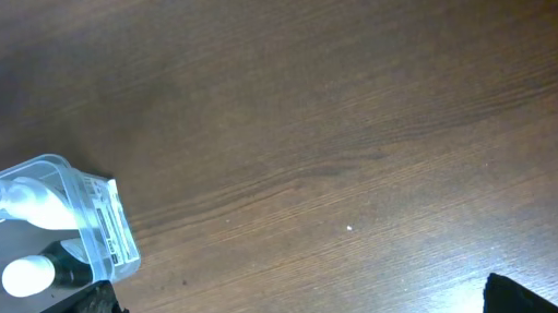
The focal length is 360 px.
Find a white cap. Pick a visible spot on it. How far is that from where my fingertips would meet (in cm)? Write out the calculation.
Where the fingertips would meet: pixel (285, 300), depth ≈ 9.5 cm
White cap: pixel (28, 272), depth ≈ 28.5 cm
Ahead = object depth - fingertip depth = 28.5 - 9.5 = 19.0 cm
Right of the fingertips ≈ -20.9 cm
Down from the fingertips ≈ 4.7 cm
Distance = √(ahead² + right² + down²) = √(19.0² + (-20.9)² + 4.7²) = 28.6 cm
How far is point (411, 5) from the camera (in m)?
0.41
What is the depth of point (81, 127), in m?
0.41
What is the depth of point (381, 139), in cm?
39.4
